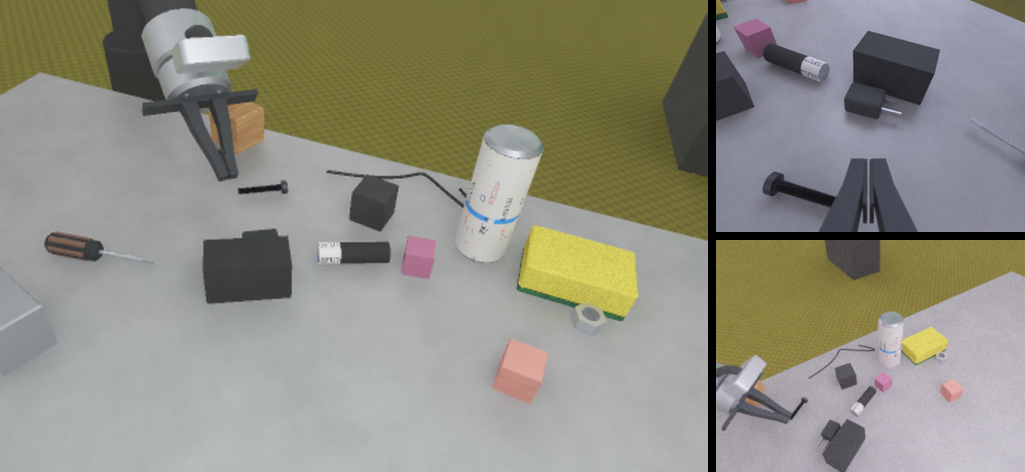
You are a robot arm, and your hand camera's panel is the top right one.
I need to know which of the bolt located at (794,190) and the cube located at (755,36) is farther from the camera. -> Looking at the bolt located at (794,190) and the cube located at (755,36), the one further back is the cube.
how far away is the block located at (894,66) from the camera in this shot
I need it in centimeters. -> The distance from the camera to the block located at (894,66) comes out to 16.0 cm.
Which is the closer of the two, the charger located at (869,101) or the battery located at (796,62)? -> The charger located at (869,101) and the battery located at (796,62) differ in depth, and the closer of them is the charger.
